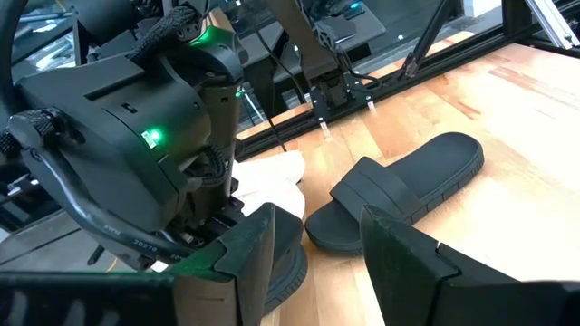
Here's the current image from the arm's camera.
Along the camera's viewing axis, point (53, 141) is 131 mm out.
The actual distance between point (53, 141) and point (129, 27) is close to 91 mm.
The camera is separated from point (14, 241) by 3561 mm.
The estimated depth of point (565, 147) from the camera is 337 mm.
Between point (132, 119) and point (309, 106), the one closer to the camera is point (132, 119).
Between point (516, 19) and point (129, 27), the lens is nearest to point (129, 27).
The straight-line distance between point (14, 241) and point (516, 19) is 5015 mm.
